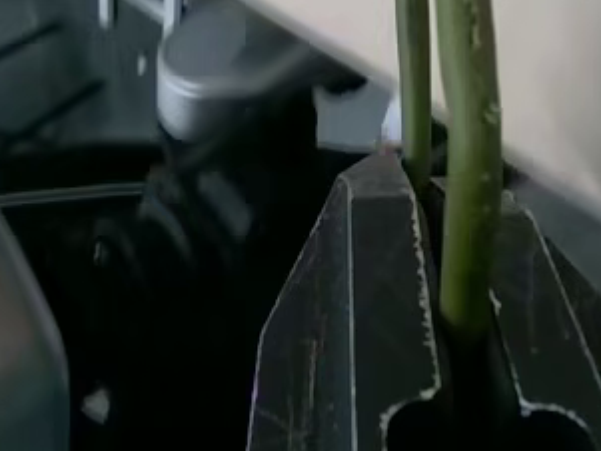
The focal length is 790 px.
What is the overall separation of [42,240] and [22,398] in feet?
0.286

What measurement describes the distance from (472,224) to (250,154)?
1.128ft

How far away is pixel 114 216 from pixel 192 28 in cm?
13.0

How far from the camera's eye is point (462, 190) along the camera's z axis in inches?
2.52

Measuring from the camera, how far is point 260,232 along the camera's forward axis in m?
0.364

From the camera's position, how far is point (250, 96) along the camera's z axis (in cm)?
44.1

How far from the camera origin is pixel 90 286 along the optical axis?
0.347 meters

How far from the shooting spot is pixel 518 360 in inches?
2.44

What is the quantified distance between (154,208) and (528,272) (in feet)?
1.085

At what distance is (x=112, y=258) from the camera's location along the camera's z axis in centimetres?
35.8

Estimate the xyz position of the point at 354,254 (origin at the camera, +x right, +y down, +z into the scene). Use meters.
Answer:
(0.005, 0.002, 0.070)

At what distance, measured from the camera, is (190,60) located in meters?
0.442

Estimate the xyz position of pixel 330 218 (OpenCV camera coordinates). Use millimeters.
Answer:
(3, -1, 77)

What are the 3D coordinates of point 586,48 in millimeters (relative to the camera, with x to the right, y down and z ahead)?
(41, -25, 108)

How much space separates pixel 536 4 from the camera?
0.371 ft

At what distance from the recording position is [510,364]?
6.2 centimetres
